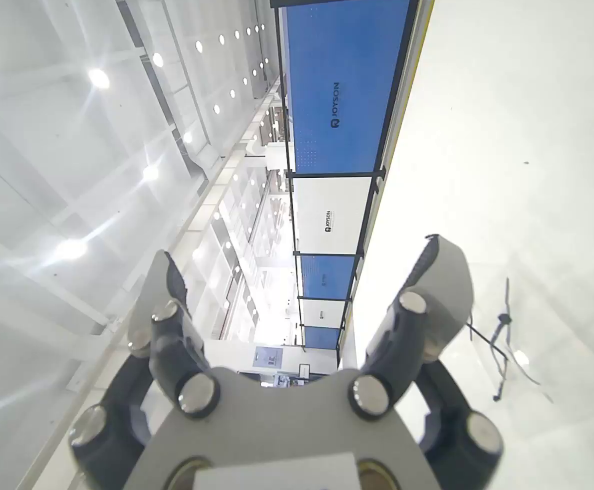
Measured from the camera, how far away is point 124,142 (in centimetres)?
295.9

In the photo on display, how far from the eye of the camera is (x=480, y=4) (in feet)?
0.638

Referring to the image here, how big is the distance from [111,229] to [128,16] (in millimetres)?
2770

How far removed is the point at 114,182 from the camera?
294.9 cm

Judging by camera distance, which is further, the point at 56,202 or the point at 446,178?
the point at 56,202

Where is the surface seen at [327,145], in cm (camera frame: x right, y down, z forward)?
(30.8, -93.6, 209.6)

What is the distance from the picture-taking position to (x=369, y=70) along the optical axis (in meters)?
1.569

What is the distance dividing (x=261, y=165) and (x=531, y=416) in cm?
616.1

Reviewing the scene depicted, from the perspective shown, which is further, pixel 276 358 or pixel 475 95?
pixel 276 358

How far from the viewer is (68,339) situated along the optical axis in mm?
2651

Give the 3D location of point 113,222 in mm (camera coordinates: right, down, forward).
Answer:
(-2479, -319, 3006)

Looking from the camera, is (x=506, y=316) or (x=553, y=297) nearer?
(x=553, y=297)

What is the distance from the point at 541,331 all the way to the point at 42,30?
12.262 feet

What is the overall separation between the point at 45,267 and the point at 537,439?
357.2 centimetres

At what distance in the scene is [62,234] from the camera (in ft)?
8.013

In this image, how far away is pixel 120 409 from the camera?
0.218 ft

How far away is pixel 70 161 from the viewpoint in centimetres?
243.0
